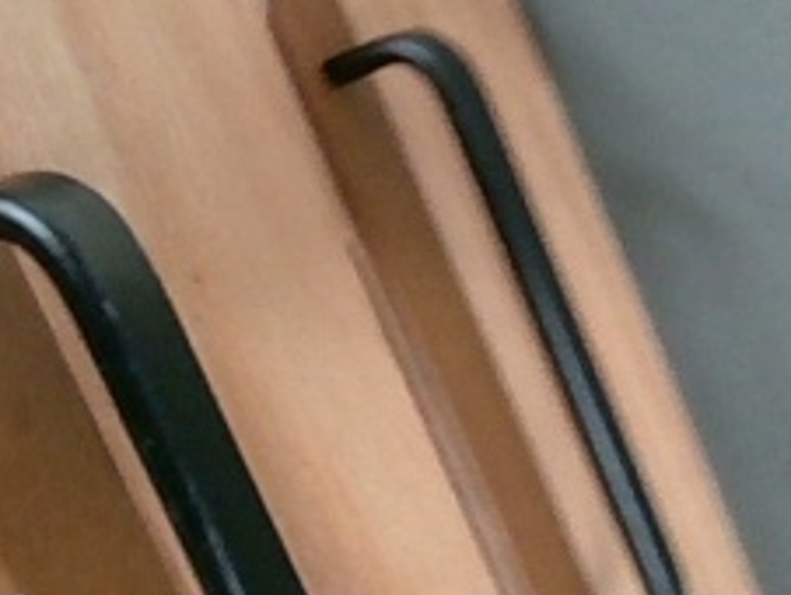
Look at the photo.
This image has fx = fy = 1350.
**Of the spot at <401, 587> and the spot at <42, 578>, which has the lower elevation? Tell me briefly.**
The one that's lower is the spot at <401, 587>.

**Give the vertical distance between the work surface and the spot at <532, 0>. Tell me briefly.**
Relative to the work surface, the height of the spot at <532, 0> is 0.0 centimetres.

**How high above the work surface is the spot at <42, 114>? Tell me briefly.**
Relative to the work surface, the height of the spot at <42, 114> is 23.0 centimetres.

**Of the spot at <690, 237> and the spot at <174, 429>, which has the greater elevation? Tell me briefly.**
The one that's higher is the spot at <174, 429>.

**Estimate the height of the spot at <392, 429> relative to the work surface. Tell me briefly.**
Relative to the work surface, the height of the spot at <392, 429> is 17.6 centimetres.

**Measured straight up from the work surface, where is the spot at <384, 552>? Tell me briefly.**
Measured up from the work surface, the spot at <384, 552> is at 19.8 centimetres.

